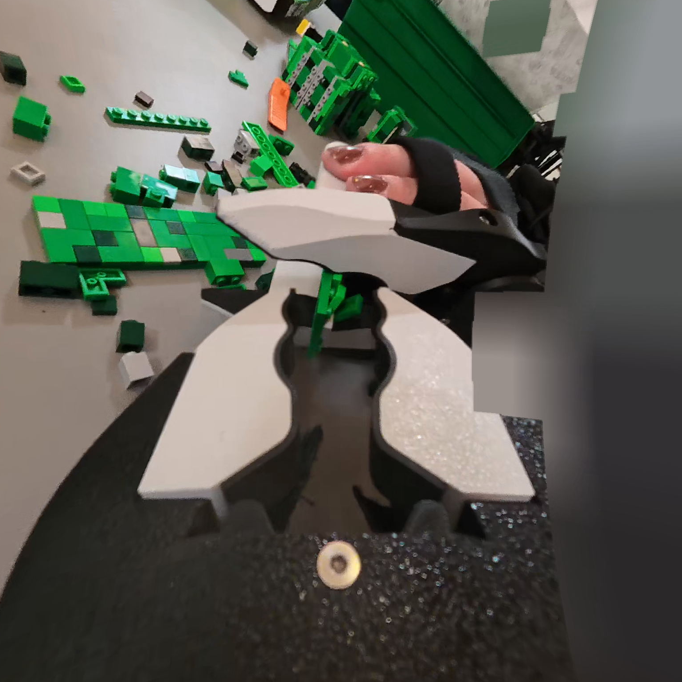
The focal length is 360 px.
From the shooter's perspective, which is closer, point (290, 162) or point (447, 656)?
point (447, 656)

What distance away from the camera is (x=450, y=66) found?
43.2cm

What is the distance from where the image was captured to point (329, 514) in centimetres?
15.6

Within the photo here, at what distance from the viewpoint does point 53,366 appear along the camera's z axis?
4.64 inches

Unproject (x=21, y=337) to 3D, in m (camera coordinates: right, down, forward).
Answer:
(-0.106, -0.001, 0.116)

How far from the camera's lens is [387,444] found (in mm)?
73

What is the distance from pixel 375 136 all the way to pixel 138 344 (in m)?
0.337

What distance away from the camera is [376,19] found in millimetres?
412

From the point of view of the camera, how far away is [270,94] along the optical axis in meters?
0.306

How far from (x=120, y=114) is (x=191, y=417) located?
0.637 feet

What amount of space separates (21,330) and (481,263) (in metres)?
0.163

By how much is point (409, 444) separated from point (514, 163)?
2.719 meters

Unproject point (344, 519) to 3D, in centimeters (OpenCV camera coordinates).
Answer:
(0.1, 7.6, 15.9)

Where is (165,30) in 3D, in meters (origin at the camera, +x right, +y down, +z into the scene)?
(-0.135, -0.238, 0.255)

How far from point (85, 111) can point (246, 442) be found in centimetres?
20.6

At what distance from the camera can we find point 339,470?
169 mm

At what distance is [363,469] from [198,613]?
137 mm

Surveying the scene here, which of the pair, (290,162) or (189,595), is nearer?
(189,595)

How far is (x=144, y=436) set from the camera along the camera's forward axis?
0.072 m

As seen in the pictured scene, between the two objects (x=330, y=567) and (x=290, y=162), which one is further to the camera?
(x=290, y=162)

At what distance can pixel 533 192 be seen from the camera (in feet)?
0.872
